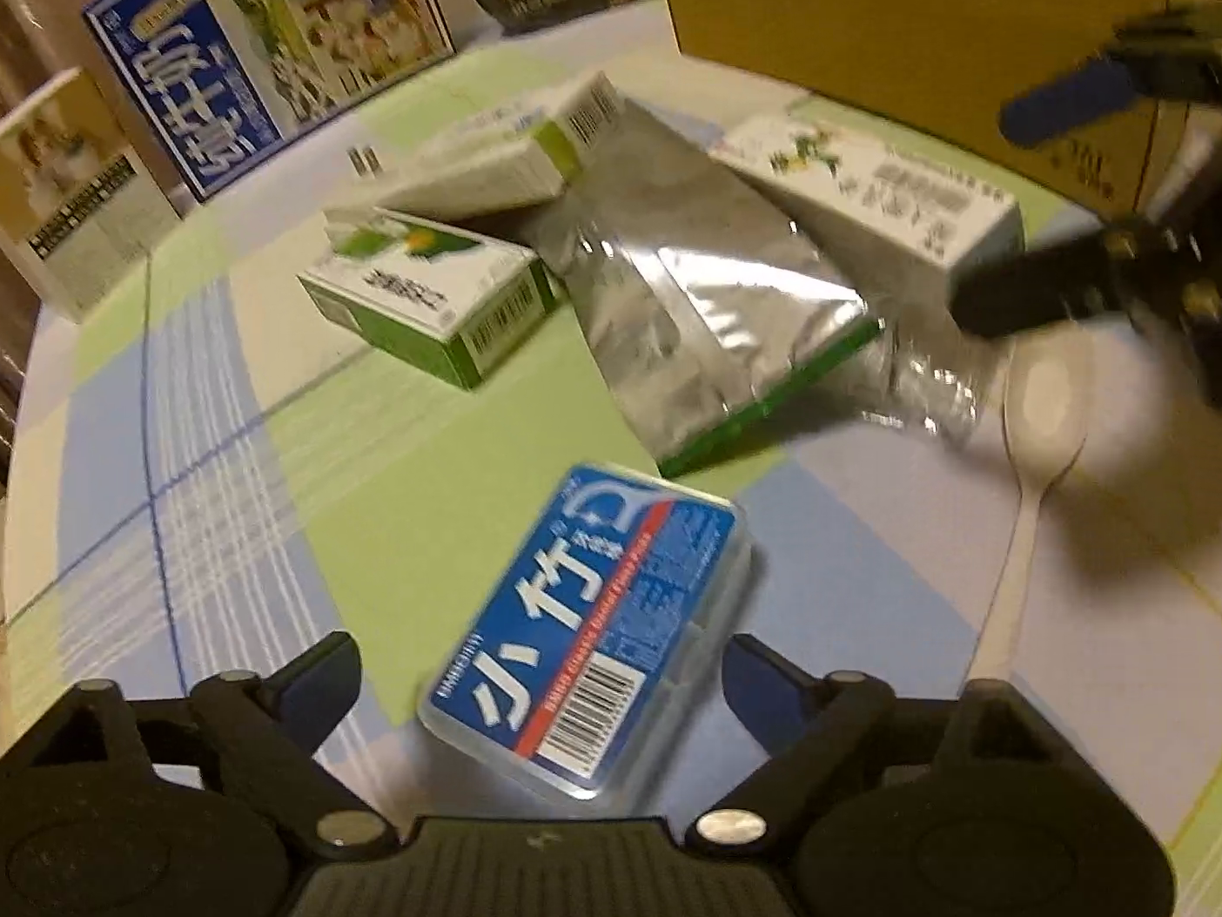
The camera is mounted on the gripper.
Prompt: Which way, right or left, should the white box near (904, 223) be shifted to be centred horizontally in the image?
Response: left

Prompt: Within the camera frame, is the blue case near (571, 678) situated up or down from the white box near (904, 223)?
Response: down

Prompt: Is the blue case near (571, 678) too wide for the robot's fingers, which open to 2 centimetres? Answer yes or no.
Response: Yes

Prompt: To get to the blue case near (571, 678), must the white box near (904, 223) move right or left in the picture?
Response: left

